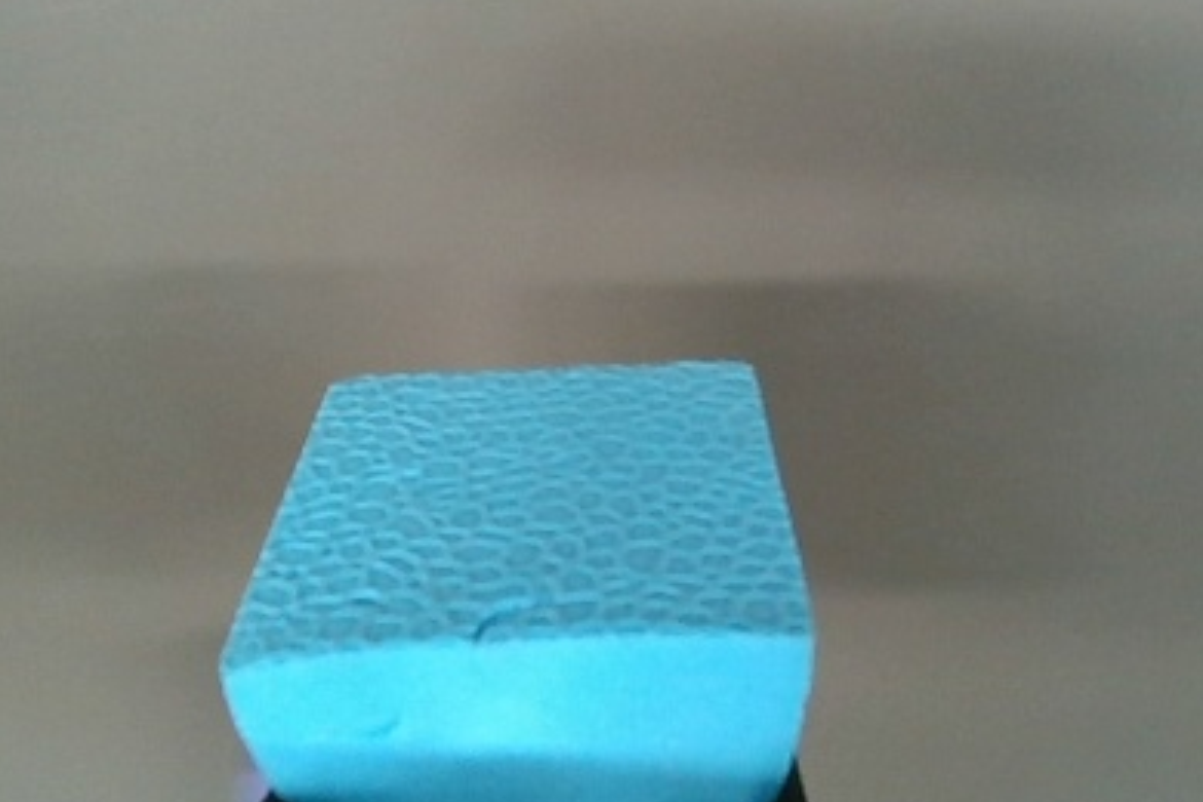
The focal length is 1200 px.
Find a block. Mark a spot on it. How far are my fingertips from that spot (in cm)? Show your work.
Where the fingertips would meet: pixel (558, 769), depth ≈ 16.4 cm
Block: pixel (516, 661), depth ≈ 11.6 cm
Ahead = object depth − fingertip depth = 11.6 − 16.4 = -4.8 cm
Right of the fingertips ≈ -0.1 cm
Down from the fingertips ≈ -2.8 cm
Straight-line distance = √(ahead² + right² + down²) = √((-4.8)² + (-0.1)² + (-2.8)²) = 5.6 cm
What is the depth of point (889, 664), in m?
0.32
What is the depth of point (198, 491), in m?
0.29
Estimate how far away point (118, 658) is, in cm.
31.1
